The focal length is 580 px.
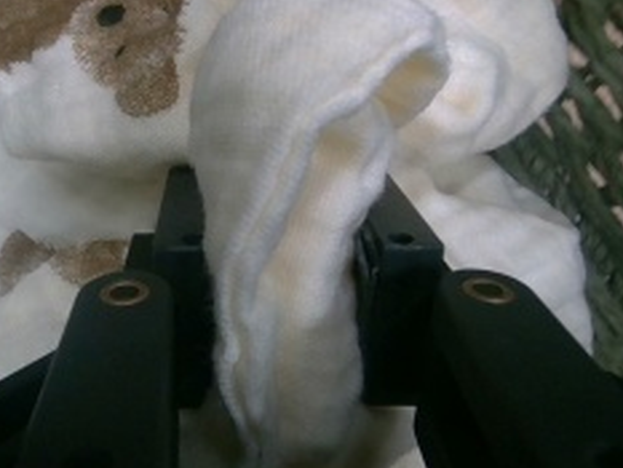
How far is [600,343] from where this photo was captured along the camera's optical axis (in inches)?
6.25

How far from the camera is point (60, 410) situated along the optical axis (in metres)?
0.05

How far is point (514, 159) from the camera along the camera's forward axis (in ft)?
0.50

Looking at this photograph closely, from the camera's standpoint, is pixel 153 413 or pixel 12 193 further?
pixel 12 193

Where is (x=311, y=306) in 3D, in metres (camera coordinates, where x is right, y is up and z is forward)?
(0.000, -0.010, 0.081)

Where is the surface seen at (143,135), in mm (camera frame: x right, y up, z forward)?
(-29, 17, 96)

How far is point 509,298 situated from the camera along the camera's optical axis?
79 millimetres

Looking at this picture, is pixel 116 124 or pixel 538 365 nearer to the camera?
pixel 538 365

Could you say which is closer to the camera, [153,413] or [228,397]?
[153,413]

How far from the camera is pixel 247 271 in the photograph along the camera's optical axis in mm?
78

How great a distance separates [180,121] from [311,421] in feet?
0.17

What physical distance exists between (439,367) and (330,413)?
0.057 ft

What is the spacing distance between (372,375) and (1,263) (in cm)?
7.1

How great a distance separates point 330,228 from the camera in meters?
0.08

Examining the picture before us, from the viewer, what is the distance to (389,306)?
0.08m

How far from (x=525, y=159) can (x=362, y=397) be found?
0.09 m

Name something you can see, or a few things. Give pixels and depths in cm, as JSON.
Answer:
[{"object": "cloth", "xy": [306, 92], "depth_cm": 7.6}]

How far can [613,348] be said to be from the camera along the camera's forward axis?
15.9 cm
